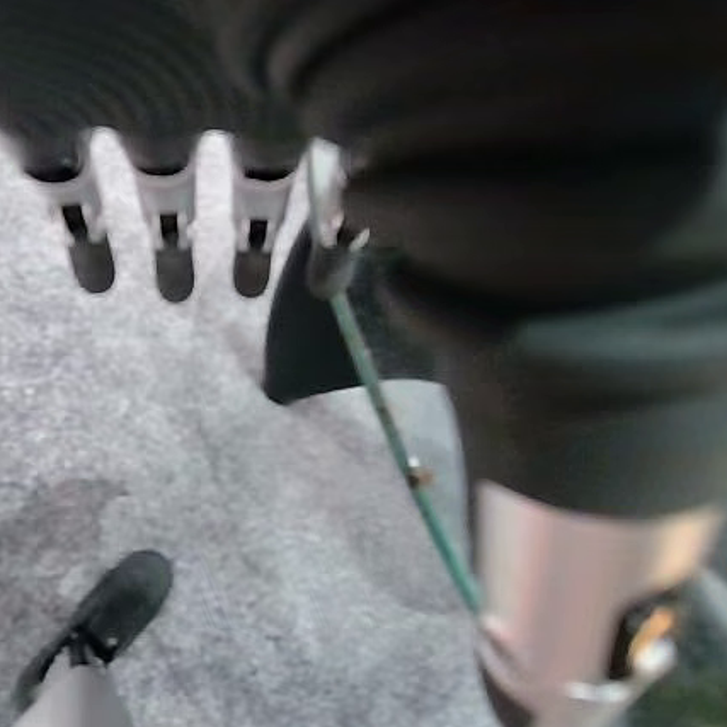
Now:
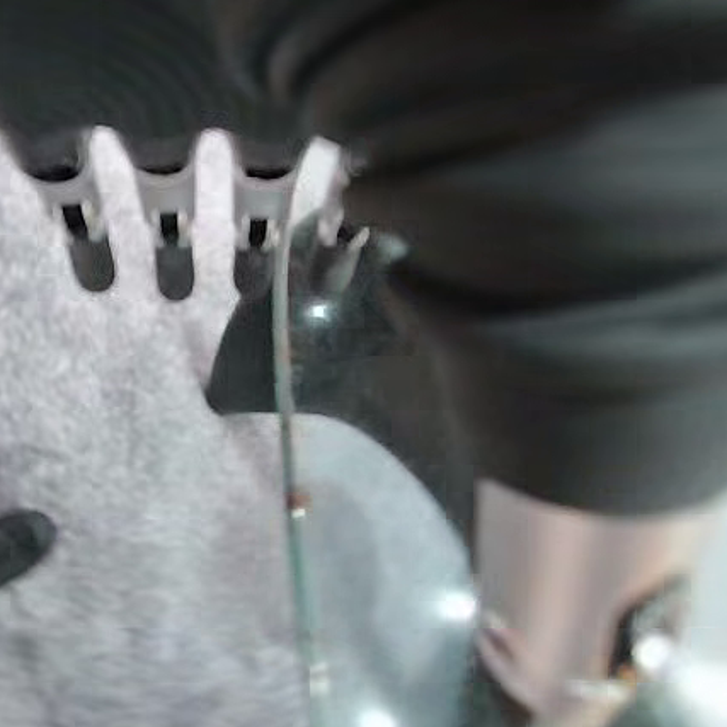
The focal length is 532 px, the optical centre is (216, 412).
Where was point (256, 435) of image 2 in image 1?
[326, 413]
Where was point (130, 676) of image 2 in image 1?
[286, 682]
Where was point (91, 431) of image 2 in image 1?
[170, 460]
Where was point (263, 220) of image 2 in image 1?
on the gripper
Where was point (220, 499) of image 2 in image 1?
[313, 487]
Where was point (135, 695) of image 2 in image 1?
[297, 698]
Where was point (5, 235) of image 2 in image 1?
[33, 300]
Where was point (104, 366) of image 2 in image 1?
[162, 394]
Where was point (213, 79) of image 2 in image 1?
on the gripper
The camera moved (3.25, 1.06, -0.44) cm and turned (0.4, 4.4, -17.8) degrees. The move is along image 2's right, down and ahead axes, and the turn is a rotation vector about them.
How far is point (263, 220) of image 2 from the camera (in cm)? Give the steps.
Match in image 1: it moves with the camera, so can't triangulate
Depth ≈ 13.0 cm
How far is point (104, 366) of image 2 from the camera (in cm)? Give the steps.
Match in image 1: (162, 394)
Lens distortion: small
With the camera's turn undone = (162, 394) rotated by (-0.4, -4.4, 17.8) degrees = (129, 375)
Disparity in x = 129 - 104 = 25 px
Pixels from centre = 129 - 216 = -87 px
Depth = (focal length * move right - pixels from centre * move ahead) / disparity = (532 * 3.25 - (-87) * (-0.44)) / 25 = (1729 - 38.28) / 25 = 1690.72 / 25 = 67.6 cm
